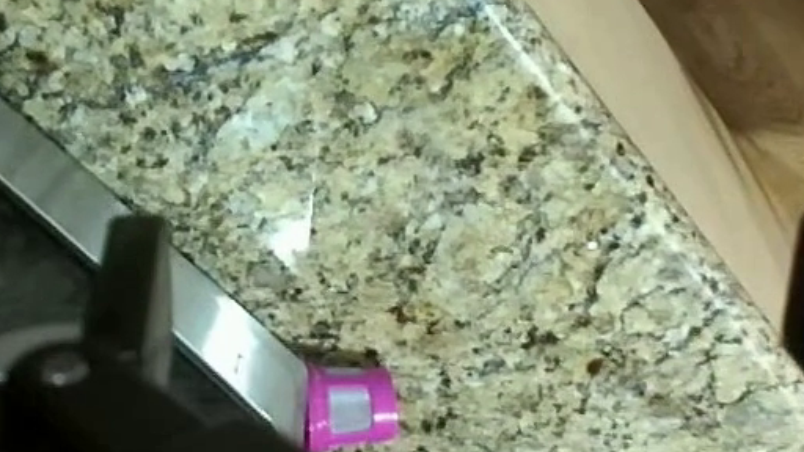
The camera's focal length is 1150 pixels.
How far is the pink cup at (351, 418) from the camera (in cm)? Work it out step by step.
Real size ≈ 3.9 cm
Endpoints: (351, 369), (351, 448)
Size in pixels = 448 − 369 = 79 px
Depth = focal length × real size / size in pixels = 1150 × 3.9 / 79 = 56.8 cm
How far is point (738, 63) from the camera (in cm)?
145.6
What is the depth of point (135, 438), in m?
0.101
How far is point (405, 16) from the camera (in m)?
0.482
